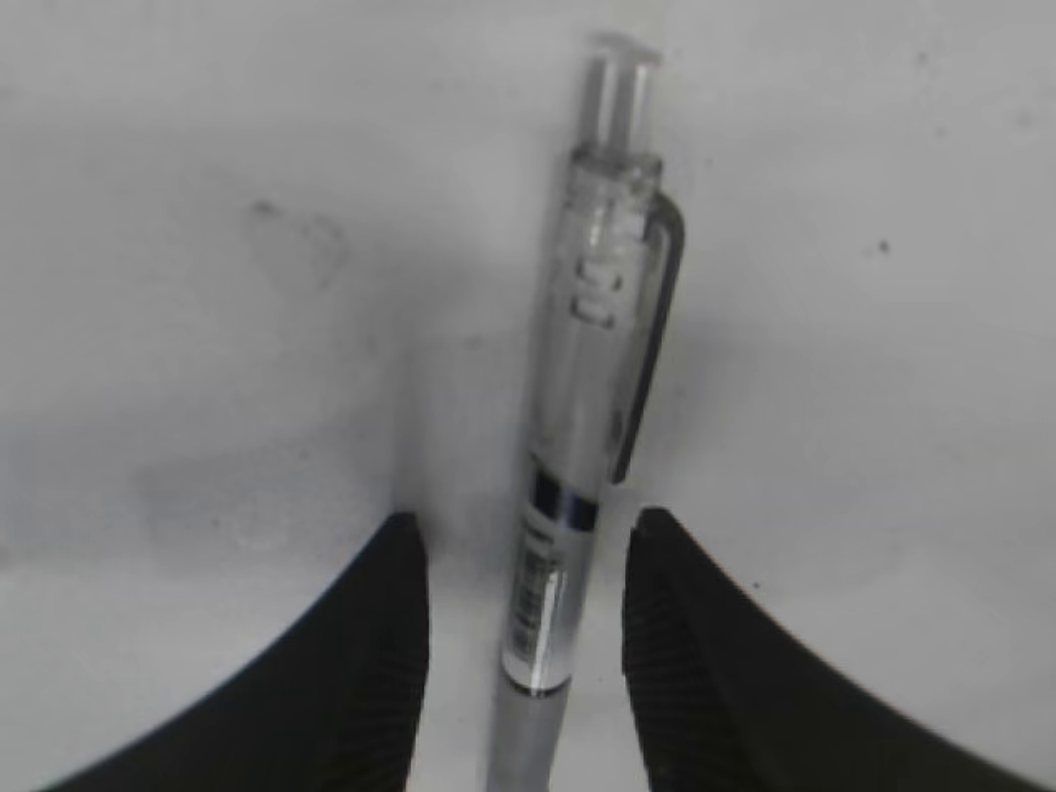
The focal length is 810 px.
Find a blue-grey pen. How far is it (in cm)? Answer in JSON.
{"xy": [617, 246], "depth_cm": 9.4}
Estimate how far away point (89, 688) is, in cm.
13.0
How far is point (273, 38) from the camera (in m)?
0.087
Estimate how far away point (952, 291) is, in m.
0.114
